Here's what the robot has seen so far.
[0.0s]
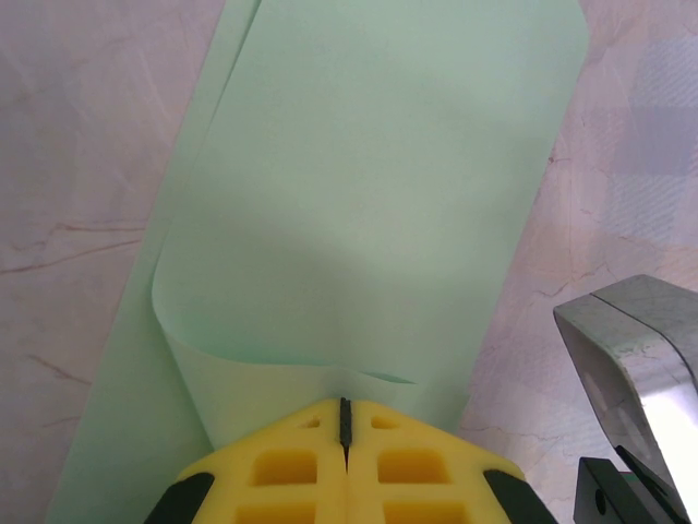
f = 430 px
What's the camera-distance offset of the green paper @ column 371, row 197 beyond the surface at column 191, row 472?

0.024 m, approximately.

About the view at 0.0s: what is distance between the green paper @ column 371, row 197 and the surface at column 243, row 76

They're about 0.034 m apart.

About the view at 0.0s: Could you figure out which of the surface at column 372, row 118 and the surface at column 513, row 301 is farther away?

The surface at column 513, row 301 is more distant.

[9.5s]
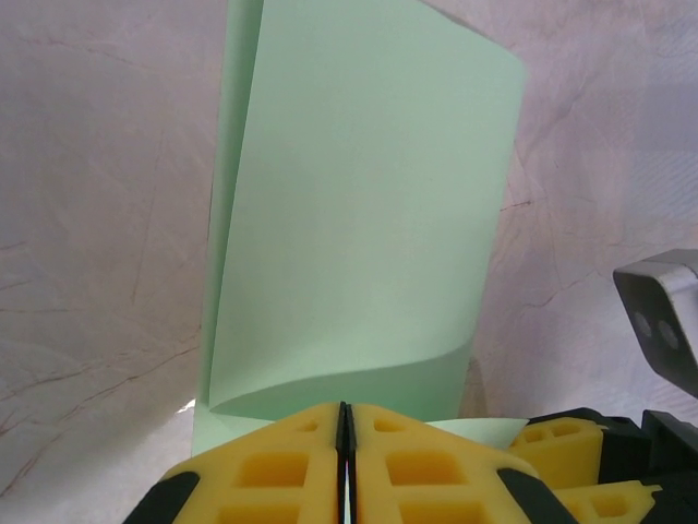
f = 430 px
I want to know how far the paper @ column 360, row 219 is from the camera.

Somewhere near 0.118 m.

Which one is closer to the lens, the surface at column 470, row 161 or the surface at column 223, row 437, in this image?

the surface at column 223, row 437

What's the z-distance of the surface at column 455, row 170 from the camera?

Roughly 0.138 m from the viewpoint.

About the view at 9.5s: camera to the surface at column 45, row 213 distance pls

Estimated at 0.074 m.

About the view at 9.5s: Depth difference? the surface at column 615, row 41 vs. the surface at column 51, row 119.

0.114 m.

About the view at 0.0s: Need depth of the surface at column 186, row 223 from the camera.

About 0.063 m.

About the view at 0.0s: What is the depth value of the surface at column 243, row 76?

0.064 m or so.

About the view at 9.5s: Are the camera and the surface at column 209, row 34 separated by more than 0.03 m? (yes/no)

yes

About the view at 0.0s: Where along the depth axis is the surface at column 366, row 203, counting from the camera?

Approximately 0.086 m.

